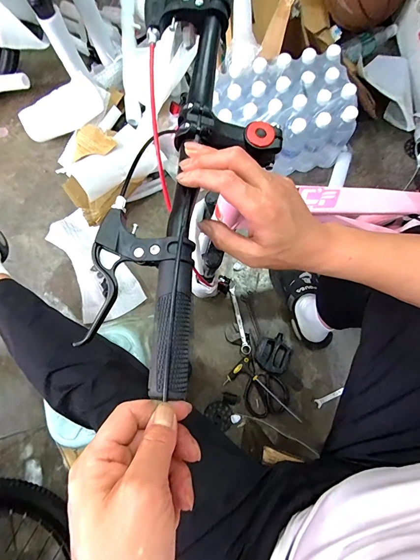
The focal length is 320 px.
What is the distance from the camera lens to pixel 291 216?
0.301 m

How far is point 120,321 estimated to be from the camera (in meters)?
0.698

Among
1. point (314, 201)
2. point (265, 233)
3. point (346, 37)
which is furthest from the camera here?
point (346, 37)

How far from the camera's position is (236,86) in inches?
30.46

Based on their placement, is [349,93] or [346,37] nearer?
[349,93]

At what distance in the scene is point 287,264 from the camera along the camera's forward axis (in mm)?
319

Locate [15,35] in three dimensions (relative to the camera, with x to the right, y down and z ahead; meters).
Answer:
(-0.473, -0.594, 0.772)

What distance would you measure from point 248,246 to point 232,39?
0.836 m

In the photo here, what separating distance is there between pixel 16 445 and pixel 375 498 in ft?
2.876

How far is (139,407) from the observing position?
23.9cm

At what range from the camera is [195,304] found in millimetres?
870

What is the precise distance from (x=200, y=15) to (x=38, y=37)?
27.14 inches

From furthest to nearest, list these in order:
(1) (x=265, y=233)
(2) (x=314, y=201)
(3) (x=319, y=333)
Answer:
(3) (x=319, y=333), (2) (x=314, y=201), (1) (x=265, y=233)

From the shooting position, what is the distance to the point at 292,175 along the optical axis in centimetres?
98.2

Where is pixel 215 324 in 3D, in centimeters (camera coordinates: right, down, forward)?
(1.5, 12.0, 86.6)

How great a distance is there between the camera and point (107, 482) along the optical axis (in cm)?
19.3

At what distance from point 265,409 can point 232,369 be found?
0.431 feet

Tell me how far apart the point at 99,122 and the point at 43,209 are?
30.7 centimetres

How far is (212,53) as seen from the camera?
0.345m

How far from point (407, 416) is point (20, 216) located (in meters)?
1.067

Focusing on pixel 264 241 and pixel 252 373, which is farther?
pixel 252 373

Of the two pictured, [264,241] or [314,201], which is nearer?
[264,241]

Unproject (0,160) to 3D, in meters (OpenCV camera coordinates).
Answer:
(-0.661, -0.378, 1.002)
